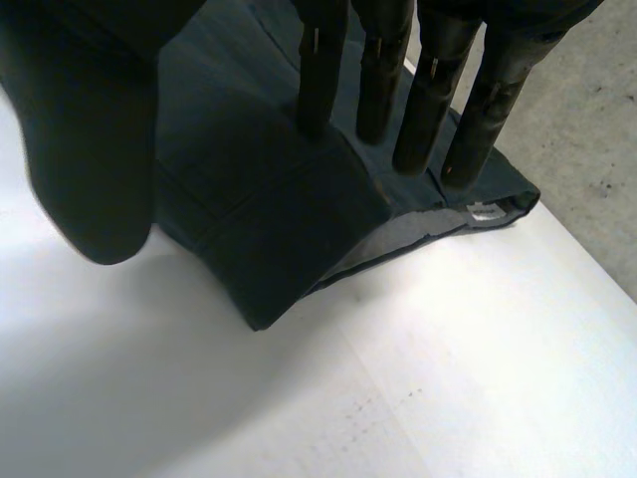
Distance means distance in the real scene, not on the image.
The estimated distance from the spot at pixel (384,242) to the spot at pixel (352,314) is 68 millimeters.
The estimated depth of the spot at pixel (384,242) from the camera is 246 millimeters.
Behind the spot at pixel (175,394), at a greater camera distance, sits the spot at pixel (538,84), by 460 millimeters.
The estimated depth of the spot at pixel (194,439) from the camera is 120 millimeters.
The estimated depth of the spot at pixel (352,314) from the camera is 193 millimeters.
